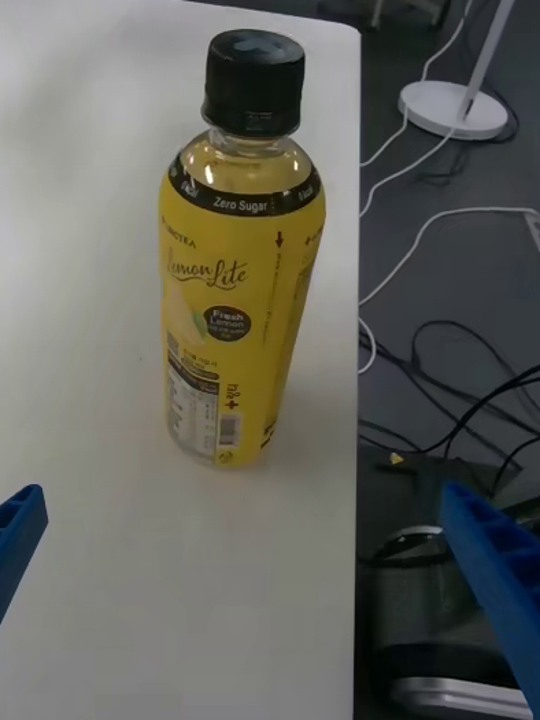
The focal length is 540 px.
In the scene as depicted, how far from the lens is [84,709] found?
0.718 ft

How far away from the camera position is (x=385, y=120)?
226.6cm

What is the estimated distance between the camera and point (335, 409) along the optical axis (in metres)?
0.33

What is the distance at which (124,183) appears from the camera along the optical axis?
465mm

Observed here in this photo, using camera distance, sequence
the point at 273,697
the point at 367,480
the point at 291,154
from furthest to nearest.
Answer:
1. the point at 367,480
2. the point at 273,697
3. the point at 291,154

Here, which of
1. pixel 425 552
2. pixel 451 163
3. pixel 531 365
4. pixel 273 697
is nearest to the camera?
pixel 273 697

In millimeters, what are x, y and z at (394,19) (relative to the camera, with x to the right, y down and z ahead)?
(721, -1980, 3097)

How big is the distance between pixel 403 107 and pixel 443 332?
1.28 meters

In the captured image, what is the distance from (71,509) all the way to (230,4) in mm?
3498

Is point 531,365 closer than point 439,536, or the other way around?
point 439,536

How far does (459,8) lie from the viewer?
10.855 feet

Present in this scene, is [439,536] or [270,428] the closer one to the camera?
[270,428]

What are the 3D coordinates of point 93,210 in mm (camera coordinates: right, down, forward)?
(-145, -123, 435)

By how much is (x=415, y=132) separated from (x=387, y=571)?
199.0 centimetres

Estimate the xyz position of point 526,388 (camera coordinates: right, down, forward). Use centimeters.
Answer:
(63.8, 7.1, 136.6)

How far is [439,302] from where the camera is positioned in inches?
60.43

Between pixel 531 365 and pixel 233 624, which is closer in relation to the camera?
pixel 233 624

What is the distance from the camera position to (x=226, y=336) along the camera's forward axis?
212 mm

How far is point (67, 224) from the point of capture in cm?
41.9

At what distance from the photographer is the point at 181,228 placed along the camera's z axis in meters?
0.18

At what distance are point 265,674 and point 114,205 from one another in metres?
0.36

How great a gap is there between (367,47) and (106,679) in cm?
317.5

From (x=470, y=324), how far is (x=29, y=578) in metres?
1.42
